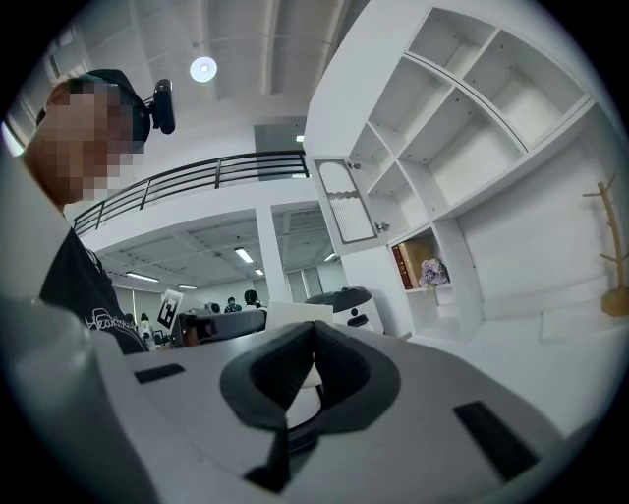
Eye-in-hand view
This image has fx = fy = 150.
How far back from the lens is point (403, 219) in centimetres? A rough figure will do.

83 centimeters

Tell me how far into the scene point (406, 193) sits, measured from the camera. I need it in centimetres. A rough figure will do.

79 centimeters

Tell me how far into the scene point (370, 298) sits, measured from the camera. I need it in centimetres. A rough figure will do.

105 centimeters

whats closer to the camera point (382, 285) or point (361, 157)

point (361, 157)

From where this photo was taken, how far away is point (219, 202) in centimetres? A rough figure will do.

179 centimeters

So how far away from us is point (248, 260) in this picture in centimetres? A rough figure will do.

379 centimeters

